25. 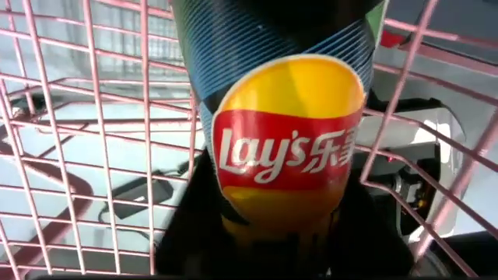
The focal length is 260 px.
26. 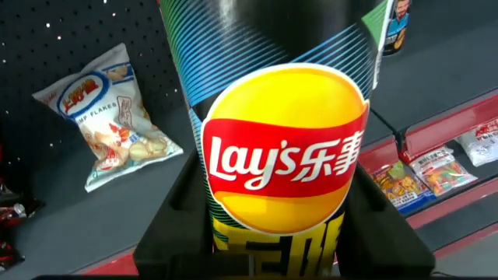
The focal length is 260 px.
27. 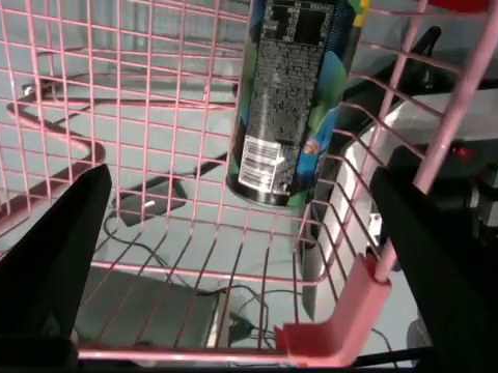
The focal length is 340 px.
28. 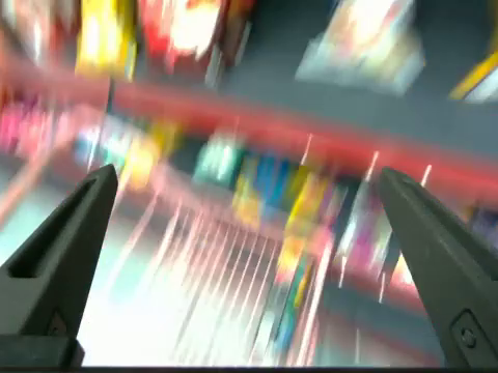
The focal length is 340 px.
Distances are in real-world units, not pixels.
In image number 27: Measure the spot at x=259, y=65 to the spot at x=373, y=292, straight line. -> About 14.7 cm.
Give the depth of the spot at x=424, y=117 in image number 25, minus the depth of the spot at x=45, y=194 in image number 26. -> 7.8 cm.
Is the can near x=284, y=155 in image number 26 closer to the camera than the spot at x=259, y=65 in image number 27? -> Yes.
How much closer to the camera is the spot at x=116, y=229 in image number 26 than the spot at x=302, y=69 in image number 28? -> 23.8 cm.
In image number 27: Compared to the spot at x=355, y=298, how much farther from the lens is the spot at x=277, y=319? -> About 100.9 cm.
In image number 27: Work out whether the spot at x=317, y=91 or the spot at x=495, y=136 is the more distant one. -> The spot at x=495, y=136.
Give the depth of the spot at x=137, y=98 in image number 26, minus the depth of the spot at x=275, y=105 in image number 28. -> -12.1 cm.
